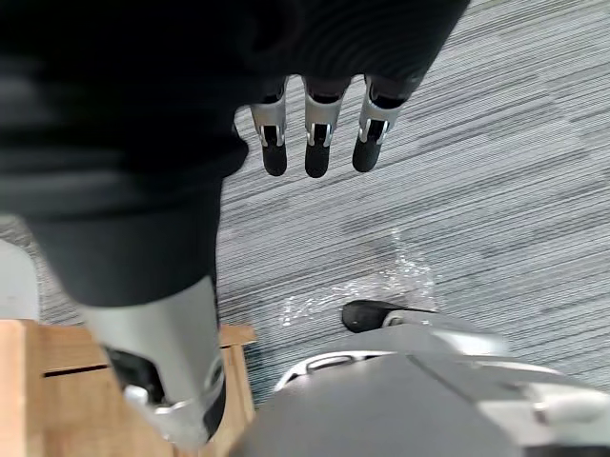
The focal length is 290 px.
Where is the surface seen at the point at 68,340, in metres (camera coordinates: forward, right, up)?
(0.226, -0.181, -0.079)

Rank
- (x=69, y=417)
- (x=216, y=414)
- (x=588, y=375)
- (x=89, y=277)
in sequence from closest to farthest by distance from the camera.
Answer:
(x=89, y=277), (x=216, y=414), (x=69, y=417), (x=588, y=375)

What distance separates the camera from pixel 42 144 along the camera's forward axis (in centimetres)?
5.1

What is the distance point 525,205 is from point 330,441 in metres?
0.68

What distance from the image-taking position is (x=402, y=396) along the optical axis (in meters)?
0.12

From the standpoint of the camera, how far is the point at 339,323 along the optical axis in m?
0.60

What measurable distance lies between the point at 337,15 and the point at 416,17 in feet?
0.07

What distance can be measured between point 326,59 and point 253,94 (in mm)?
18

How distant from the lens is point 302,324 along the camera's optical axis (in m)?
0.62

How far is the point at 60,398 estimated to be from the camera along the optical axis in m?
0.21

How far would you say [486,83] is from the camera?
0.66 meters

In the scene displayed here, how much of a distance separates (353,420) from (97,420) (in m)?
0.23

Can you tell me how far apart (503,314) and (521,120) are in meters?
0.42

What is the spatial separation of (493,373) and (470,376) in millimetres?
12

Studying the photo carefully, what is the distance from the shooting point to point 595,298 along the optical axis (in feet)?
1.75

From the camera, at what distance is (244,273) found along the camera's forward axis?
668 mm

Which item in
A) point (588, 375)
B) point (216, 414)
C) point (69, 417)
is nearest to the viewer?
point (216, 414)

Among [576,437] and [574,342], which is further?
[574,342]

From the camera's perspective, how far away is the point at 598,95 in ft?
1.98

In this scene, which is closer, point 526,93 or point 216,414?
point 216,414

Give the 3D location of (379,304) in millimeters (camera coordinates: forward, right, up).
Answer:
(547, 156, -123)

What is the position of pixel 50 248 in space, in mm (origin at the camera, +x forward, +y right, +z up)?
(61, -53, -2)

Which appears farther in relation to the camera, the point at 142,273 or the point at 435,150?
the point at 435,150
